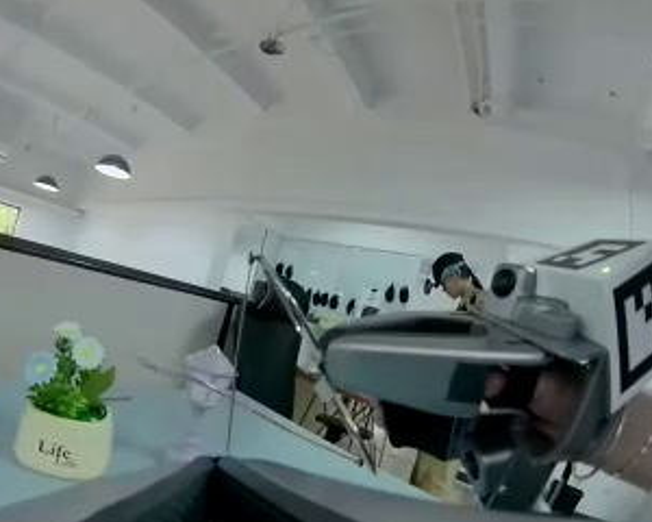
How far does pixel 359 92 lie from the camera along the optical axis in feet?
11.627

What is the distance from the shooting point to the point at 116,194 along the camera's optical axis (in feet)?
15.686

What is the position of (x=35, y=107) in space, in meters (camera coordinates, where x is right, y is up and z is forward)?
(-4.084, 2.535, 3.443)

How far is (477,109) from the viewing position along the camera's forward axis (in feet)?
11.119

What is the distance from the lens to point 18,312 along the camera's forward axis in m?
0.459

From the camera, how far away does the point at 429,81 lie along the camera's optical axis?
11.287ft

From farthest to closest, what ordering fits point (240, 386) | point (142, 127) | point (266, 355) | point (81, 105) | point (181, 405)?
point (142, 127), point (81, 105), point (266, 355), point (240, 386), point (181, 405)

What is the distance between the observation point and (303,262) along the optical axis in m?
5.898

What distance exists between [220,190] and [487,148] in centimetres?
335.6

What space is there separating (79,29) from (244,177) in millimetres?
2802

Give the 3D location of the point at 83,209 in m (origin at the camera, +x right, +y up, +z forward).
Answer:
(-4.018, 1.003, 4.541)

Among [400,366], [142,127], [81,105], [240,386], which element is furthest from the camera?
[142,127]

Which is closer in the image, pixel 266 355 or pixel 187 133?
pixel 266 355

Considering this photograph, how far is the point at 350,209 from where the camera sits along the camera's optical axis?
3.914 metres

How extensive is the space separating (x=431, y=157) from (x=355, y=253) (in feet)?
7.177

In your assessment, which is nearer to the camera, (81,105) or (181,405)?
(181,405)

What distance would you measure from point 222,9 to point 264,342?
330.7 cm

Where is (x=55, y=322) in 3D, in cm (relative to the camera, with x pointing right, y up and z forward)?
(-58.1, -12.9, 54.1)

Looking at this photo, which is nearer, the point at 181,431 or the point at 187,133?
the point at 181,431

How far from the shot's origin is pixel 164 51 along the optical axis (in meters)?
3.200

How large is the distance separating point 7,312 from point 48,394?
0.381 meters

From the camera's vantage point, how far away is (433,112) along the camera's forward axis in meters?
3.743

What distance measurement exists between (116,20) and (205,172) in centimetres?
242.4
